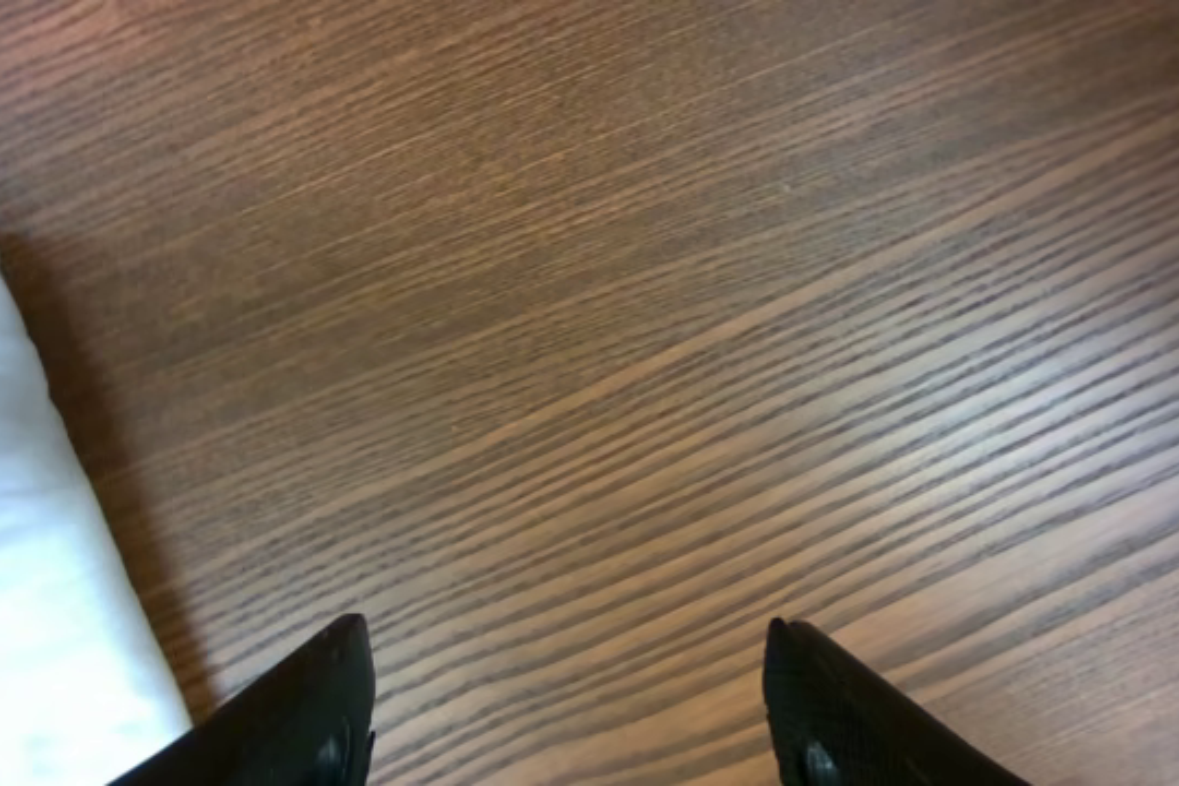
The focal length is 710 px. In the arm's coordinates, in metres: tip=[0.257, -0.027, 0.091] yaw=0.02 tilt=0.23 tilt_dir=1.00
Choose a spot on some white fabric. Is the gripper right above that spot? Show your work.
White fabric: at (36, 695)
Spot straight below the gripper: (537, 430)
Error right in the image ≈ -0.130 m
Error up in the image ≈ -0.061 m
Image right, in the arm's axes = (cos(yaw), sin(yaw)) = (cos(0.02), sin(0.02)) = (1.000, 0.020)
Image up, in the arm's axes = (-sin(yaw), cos(yaw)) = (-0.020, 1.000)
Move = error right × image right + error up × image up = -0.130 × (1.000, 0.020) + (-0.061) × (-0.020, 1.000) = (-0.129, -0.064) m
Goal = tip + move = (0.257, -0.027) + (-0.129, -0.064) = (0.128, -0.091) m
Distance to move = √((-0.129)² + (-0.064)²) = 0.144 m
Lined up (within 0.02 m)? 0.144 ≥ 0.02, so no
